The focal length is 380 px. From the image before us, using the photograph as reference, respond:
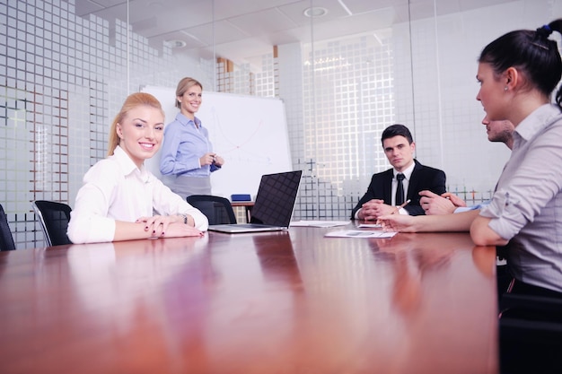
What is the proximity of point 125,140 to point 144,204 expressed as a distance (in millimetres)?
314

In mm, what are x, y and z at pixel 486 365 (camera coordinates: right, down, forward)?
(132, 115, 242)

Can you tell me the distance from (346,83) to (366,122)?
0.57 m

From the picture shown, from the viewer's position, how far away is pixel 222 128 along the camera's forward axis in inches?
157

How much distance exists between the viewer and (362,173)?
15.4ft

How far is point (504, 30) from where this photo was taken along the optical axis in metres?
4.13

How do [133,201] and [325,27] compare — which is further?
[325,27]

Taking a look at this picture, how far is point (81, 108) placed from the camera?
138 inches

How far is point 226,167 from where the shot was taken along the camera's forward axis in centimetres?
396

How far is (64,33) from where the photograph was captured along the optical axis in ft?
11.1

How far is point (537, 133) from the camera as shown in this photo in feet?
3.58

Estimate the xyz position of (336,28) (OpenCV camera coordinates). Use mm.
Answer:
(709, -2042, 4820)

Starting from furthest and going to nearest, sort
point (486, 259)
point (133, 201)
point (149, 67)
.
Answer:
point (149, 67) > point (133, 201) > point (486, 259)

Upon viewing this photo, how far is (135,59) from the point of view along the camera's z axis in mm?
4012

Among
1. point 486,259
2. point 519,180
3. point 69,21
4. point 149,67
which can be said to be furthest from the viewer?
point 149,67

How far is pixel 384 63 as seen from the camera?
14.9 feet

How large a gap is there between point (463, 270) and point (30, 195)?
3.53 meters

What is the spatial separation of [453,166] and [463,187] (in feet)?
0.87

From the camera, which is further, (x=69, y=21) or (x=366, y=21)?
(x=366, y=21)

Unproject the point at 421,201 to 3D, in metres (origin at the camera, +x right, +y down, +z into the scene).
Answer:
(0.64, 0.07, 1.71)

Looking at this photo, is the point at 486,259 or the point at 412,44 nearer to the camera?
the point at 486,259

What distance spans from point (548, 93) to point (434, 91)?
338cm

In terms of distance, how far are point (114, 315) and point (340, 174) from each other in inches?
178
